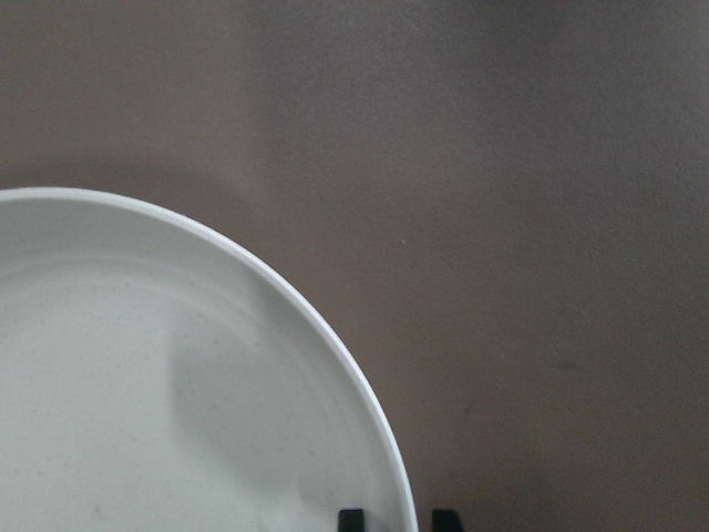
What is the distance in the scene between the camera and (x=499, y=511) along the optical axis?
163 mm

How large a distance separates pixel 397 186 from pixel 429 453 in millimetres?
86

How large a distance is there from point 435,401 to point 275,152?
0.095m

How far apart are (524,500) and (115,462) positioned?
130 mm

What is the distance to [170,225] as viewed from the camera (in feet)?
0.491

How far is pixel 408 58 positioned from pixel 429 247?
59mm

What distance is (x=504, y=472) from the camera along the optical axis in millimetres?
162

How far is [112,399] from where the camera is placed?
16.1 cm

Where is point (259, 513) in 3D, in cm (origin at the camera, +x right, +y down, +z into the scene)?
(-3.0, 7.8, 16.0)

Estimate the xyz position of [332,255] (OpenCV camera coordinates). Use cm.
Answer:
(-0.7, -0.3, 16.4)

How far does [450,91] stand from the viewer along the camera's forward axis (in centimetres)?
15.8

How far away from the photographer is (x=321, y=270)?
6.46 inches

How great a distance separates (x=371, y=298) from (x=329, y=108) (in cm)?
6.2

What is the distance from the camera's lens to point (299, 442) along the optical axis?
6.25 inches

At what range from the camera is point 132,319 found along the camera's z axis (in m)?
0.160

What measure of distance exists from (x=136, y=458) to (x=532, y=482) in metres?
0.125

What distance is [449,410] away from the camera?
0.163 meters

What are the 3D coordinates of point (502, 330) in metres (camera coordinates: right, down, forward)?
(0.046, 0.021, 0.160)
